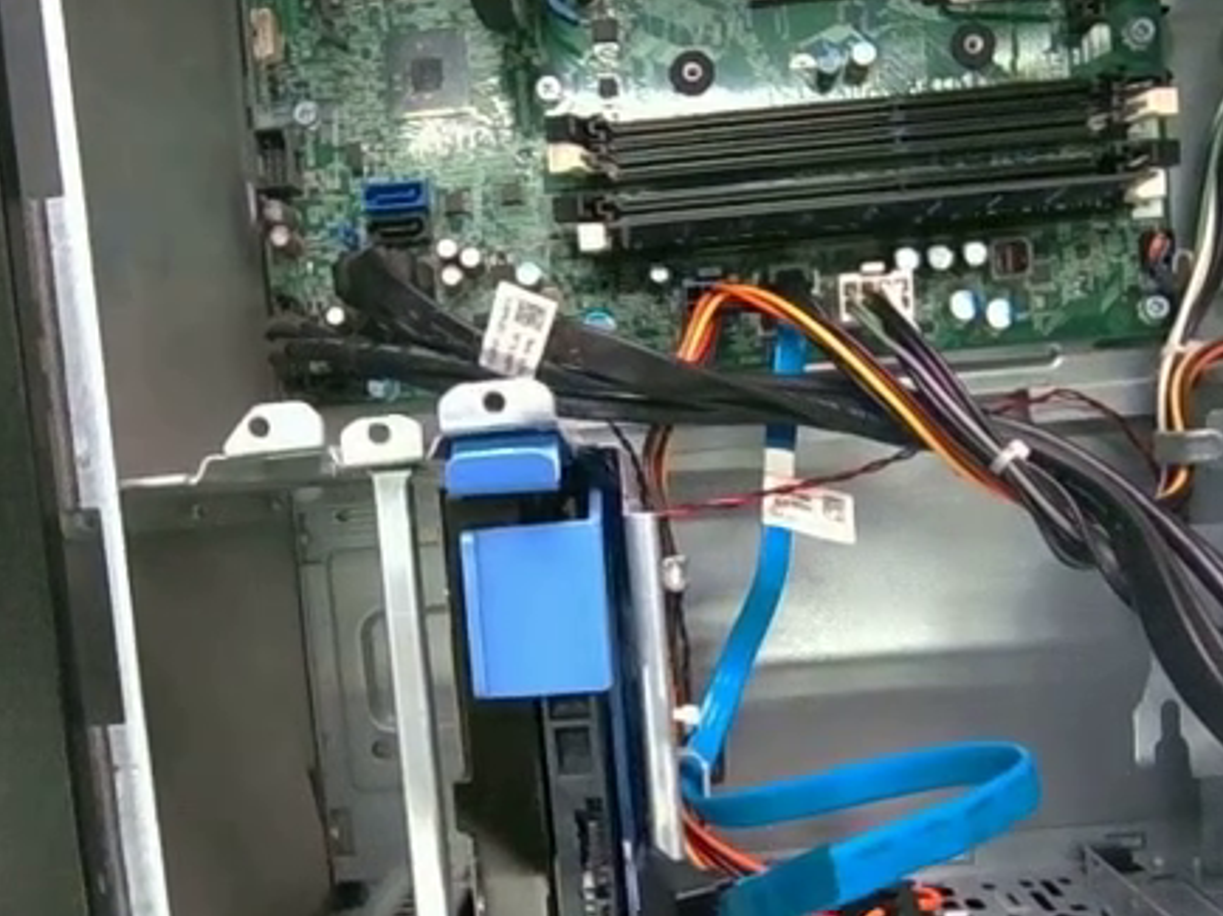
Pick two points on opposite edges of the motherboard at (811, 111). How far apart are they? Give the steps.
Real span ≈ 24.0 cm
Edges: (252, 111), (1170, 111)
Apparent span = 1170 - 252 = 918 px
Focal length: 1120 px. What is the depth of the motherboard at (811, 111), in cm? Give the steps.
Depth = focal length × real span / apparent span = 1120 × 24.0 / 918 = 29.3 cm
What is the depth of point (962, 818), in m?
0.157
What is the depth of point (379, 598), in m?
0.328
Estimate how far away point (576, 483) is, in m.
0.181
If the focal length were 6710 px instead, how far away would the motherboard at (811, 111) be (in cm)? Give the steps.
Depth = focal length × real span / apparent span = 6710 × 24.0 / 918 = 175.4 cm
